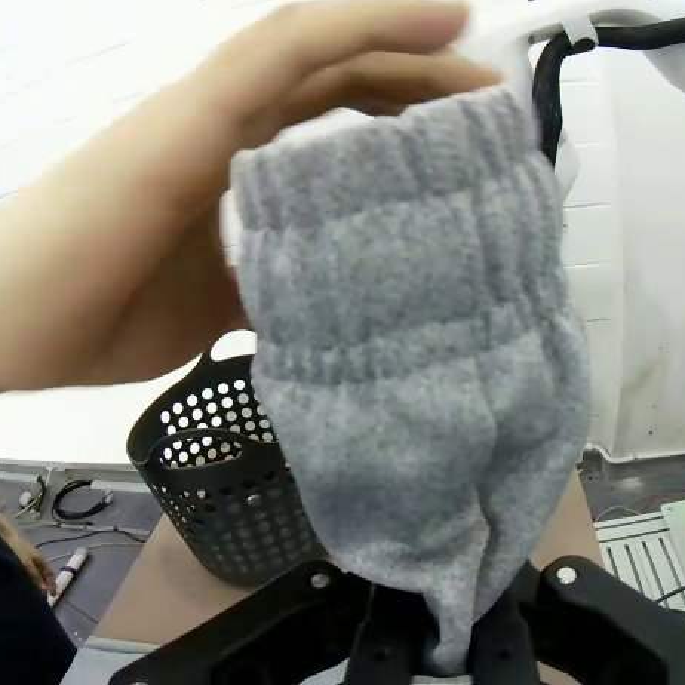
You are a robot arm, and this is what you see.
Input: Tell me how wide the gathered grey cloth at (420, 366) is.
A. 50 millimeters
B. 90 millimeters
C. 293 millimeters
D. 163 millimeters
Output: A
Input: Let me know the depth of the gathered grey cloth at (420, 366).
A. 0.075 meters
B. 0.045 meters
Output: A
